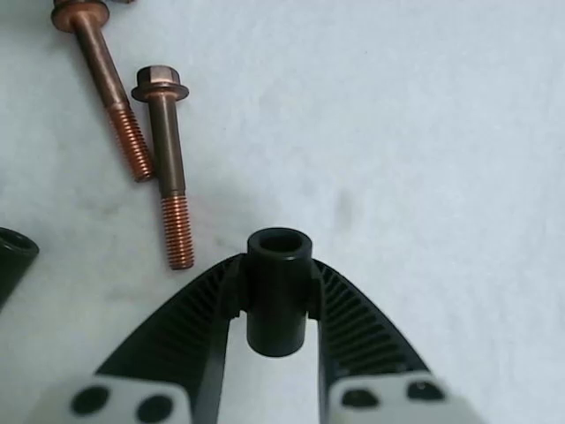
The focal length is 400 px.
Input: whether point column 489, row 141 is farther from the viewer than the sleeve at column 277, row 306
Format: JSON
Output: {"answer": true}
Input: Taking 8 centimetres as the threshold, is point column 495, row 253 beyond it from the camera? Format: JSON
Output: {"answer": true}
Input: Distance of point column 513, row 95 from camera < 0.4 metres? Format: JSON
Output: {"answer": true}
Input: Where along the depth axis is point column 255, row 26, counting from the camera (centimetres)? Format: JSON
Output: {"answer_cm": 16.4}
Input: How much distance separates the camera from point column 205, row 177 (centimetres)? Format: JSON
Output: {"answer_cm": 15.9}
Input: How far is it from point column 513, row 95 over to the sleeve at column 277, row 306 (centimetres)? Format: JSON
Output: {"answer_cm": 12.9}
